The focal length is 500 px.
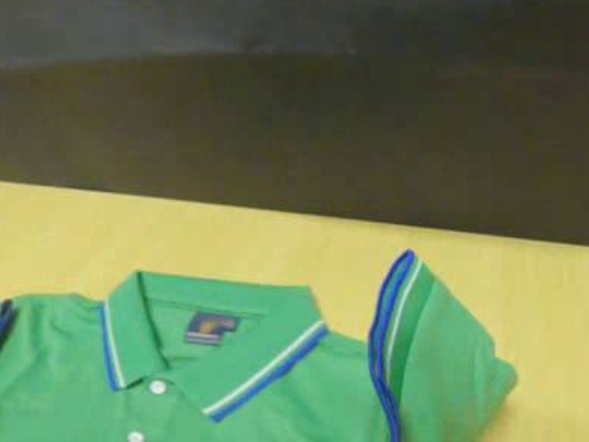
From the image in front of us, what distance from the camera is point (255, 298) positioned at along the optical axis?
34.9cm

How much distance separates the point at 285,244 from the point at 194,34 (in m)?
0.21

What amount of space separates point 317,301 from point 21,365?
0.24 meters

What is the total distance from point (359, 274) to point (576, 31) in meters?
0.25

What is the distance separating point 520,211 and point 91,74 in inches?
15.99

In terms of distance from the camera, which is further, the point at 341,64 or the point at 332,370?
the point at 341,64

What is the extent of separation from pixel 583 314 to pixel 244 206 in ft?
1.05

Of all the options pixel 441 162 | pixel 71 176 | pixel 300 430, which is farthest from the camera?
pixel 71 176

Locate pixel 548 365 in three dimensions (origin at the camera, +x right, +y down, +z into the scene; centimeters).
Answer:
(16.0, 10.6, 26.7)

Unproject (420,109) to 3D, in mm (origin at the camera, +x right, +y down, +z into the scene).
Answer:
(86, -90, 325)

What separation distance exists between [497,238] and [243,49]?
274 mm

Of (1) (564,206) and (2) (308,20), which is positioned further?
(1) (564,206)

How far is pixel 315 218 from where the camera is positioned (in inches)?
17.50

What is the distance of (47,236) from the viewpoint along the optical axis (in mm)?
462

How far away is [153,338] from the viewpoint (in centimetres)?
32.4

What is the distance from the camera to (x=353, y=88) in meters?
0.33

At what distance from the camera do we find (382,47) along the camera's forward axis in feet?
0.98

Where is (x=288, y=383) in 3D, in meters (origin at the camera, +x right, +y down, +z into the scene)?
(-0.007, 0.113, 0.283)

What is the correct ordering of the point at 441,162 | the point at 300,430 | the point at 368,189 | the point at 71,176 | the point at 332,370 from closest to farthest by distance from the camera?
the point at 300,430
the point at 332,370
the point at 441,162
the point at 368,189
the point at 71,176

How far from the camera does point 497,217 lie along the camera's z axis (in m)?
0.38

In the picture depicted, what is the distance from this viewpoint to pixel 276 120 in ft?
1.24

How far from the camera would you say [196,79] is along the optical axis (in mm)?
372

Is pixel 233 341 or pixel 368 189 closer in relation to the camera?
pixel 233 341
